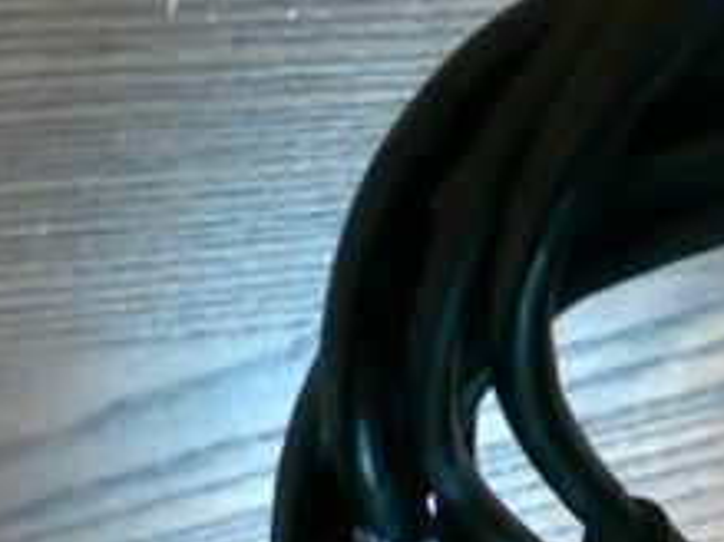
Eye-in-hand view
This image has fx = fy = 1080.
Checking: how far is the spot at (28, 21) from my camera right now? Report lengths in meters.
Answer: ~0.200 m.
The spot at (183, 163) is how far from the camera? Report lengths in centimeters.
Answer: ~21.4 cm.
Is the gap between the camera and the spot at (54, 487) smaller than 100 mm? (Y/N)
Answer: N.
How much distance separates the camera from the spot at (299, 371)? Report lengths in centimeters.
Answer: ~23.7 cm.
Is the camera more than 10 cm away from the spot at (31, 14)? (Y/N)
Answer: Y.
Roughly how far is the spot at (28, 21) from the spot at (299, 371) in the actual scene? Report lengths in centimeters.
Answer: ~8.7 cm.
